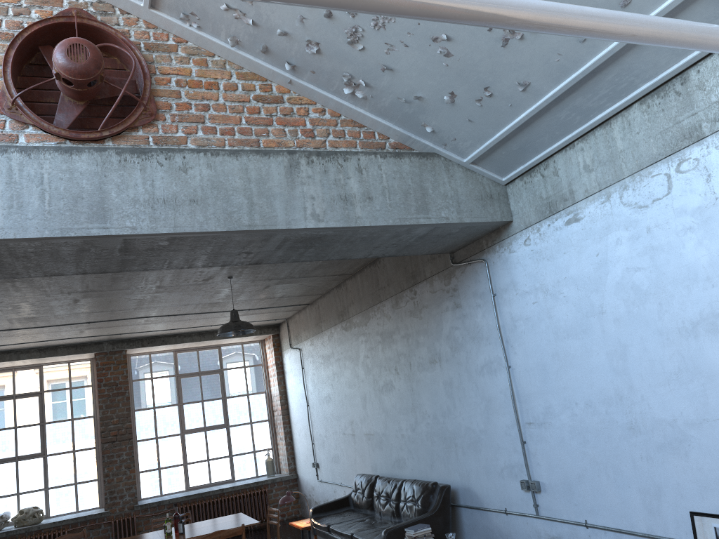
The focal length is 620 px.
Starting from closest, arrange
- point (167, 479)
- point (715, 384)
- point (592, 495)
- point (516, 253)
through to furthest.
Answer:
point (715, 384) < point (592, 495) < point (516, 253) < point (167, 479)

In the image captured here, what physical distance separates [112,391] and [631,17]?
11.6m

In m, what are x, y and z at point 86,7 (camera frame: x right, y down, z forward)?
(-2.12, -2.03, 4.82)

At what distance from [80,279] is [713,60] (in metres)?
6.54

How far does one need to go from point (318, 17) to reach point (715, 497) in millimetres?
4192

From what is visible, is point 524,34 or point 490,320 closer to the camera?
point 524,34

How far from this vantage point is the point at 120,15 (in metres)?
4.91

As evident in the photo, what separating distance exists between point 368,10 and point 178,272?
635 cm

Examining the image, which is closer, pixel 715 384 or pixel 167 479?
pixel 715 384

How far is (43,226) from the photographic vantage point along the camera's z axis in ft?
13.8

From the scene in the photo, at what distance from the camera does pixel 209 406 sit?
13.1m

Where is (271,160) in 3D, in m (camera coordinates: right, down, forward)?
(-0.70, -0.87, 4.96)

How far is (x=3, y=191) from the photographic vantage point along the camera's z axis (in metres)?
4.17

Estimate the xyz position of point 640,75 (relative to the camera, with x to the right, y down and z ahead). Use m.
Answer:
(1.88, -1.30, 4.16)

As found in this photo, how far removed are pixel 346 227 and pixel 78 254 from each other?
205 cm

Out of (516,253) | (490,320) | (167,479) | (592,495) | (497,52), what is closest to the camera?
(497,52)

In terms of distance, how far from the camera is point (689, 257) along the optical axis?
4.06m

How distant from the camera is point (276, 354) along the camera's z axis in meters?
13.1

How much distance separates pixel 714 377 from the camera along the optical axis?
3.95 meters

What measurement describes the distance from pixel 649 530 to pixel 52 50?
18.7 feet

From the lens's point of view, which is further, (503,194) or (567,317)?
(503,194)

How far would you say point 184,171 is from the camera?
4669 millimetres

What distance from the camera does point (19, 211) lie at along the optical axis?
13.7ft
